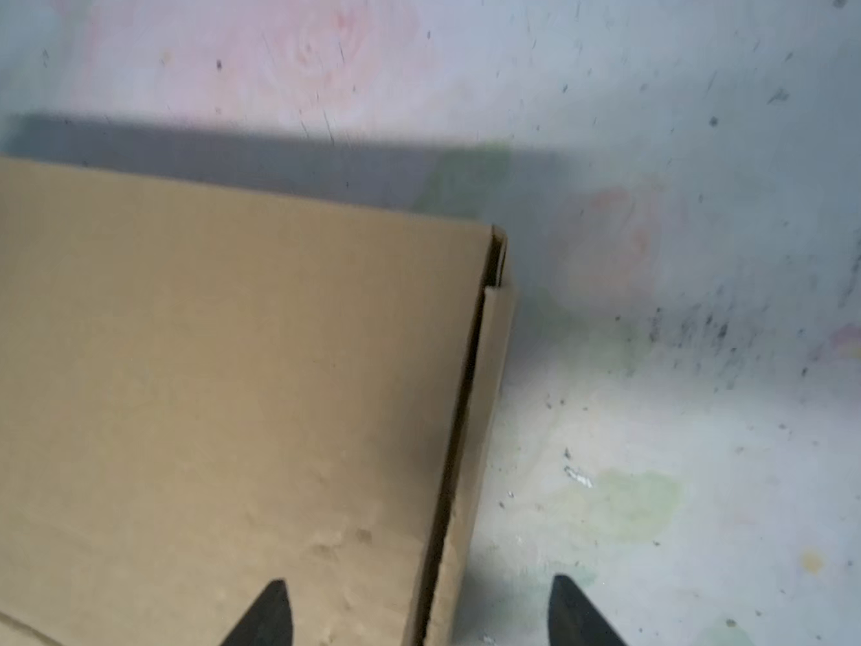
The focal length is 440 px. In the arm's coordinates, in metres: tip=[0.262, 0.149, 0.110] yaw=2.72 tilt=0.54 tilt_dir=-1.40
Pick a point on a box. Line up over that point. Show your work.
Box: pixel (151, 381)
Going straight down, the gripper lands at: (447, 532)
Error right in the picture ≈ -0.107 m
Error up in the picture ≈ 0.039 m
Picture right, in the arm's axes = (cos(yaw), sin(yaw)) = (cos(2.72), sin(2.72)) = (-0.912, 0.409)
Picture up, in the arm's axes = (-sin(yaw), cos(yaw)) = (-0.409, -0.912)
Move = error right × picture right + error up × picture up = -0.107 × (-0.912, 0.409) + 0.039 × (-0.409, -0.912) = (0.082, -0.079) m
New position = tip + move = (0.262, 0.149) + (0.082, -0.079) = (0.344, 0.070) m
Distance to move = √(0.082² + (-0.079)²) = 0.114 m
Lined up to begin with (within 0.02 m)? 0.114 ≥ 0.02, so no
